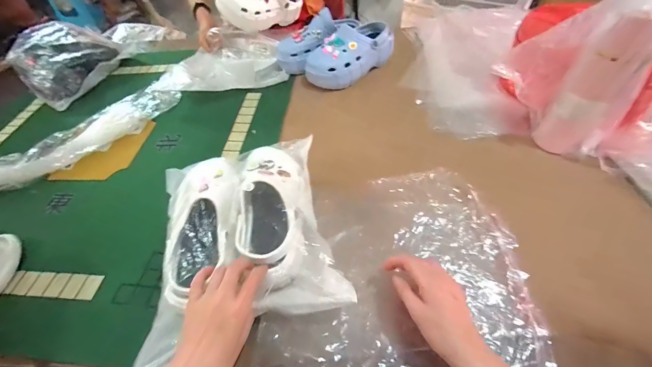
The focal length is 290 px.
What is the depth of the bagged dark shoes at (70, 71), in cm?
86.1
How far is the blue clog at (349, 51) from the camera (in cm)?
75.7
